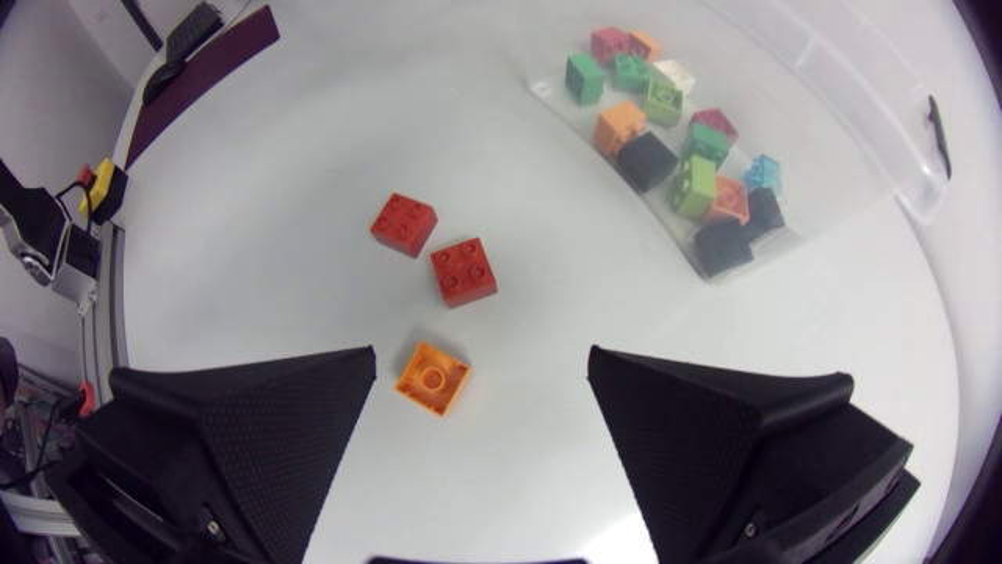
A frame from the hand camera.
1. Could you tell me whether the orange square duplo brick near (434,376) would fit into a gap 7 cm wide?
Yes.
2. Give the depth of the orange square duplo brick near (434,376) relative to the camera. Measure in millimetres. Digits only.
189
